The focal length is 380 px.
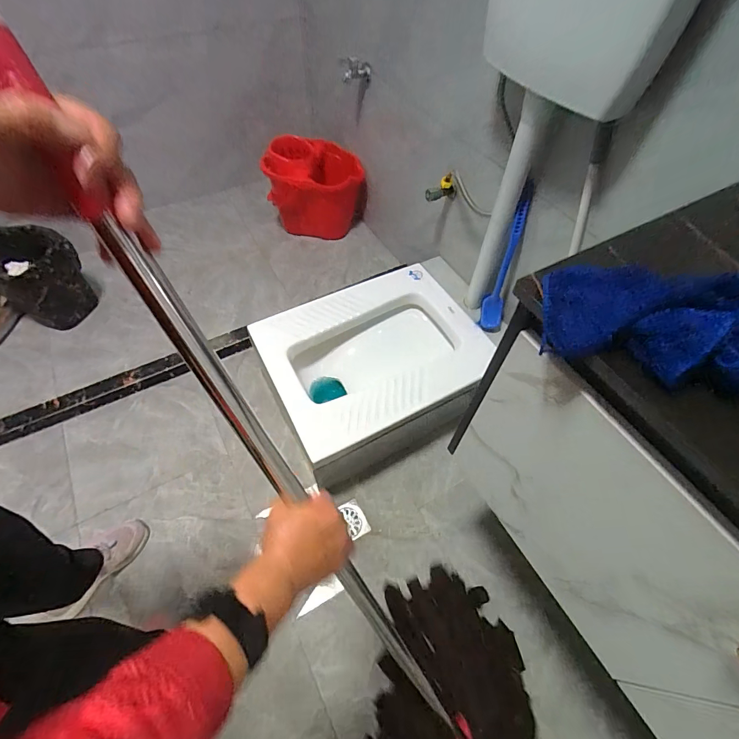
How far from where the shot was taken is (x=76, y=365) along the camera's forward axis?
1.271 metres

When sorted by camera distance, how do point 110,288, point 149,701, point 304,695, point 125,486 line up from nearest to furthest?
1. point 149,701
2. point 304,695
3. point 125,486
4. point 110,288

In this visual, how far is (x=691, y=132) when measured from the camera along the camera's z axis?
0.597m

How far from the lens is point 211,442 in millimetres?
1150

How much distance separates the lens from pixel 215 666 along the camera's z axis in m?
0.270

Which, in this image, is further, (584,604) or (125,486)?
(125,486)

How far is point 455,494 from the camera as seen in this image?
1069 mm

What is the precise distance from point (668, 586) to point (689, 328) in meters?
0.259

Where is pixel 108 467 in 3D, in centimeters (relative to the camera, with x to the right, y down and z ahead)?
(-73.9, 27.6, 108.3)

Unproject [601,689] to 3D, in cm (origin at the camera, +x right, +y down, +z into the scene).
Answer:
(49.6, 68.4, 81.8)

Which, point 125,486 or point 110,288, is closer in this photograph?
point 125,486

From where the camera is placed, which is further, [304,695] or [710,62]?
[304,695]

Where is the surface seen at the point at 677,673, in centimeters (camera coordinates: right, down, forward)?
(33.8, 33.4, 42.1)

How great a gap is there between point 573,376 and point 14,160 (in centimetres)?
45.7

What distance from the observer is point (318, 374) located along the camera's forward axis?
1.186 m

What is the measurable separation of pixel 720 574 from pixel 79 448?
1.378 m

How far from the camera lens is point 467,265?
52.54 inches

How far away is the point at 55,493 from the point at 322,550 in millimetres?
1059

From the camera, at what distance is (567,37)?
0.828m

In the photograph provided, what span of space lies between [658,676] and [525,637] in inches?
20.17

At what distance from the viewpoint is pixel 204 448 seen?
1.137 metres

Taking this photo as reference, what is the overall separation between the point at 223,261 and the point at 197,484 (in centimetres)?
90.2

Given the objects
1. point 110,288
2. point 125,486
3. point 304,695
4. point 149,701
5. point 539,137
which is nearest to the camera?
point 149,701
